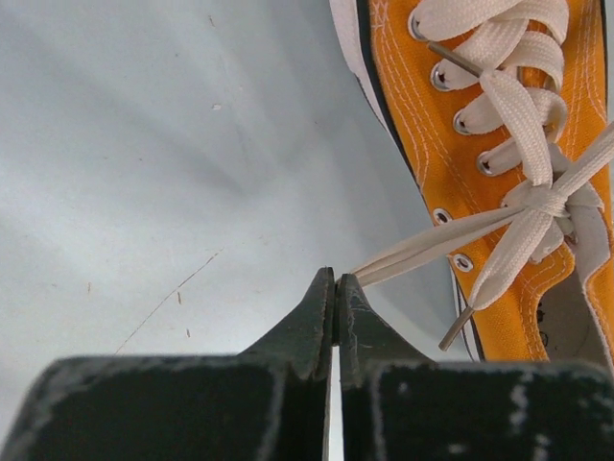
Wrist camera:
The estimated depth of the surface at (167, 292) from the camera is 192 millimeters.
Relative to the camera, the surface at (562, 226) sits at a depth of 123 millimeters.
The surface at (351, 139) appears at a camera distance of 171 millimeters.
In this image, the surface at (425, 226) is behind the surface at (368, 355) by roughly 112 millimeters.
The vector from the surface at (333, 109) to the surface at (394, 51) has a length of 50 millimeters.
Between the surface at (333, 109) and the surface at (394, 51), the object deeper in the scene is the surface at (333, 109).
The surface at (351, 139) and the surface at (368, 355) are 113 millimeters apart.
